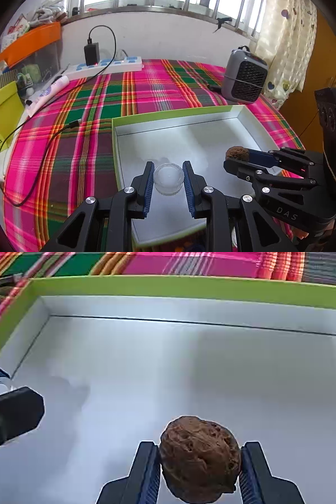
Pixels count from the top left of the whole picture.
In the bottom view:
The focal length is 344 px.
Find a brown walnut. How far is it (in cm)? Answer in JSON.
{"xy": [199, 467], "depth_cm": 10.6}
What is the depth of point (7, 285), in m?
0.273
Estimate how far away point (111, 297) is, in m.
0.202
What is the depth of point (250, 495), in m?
0.097
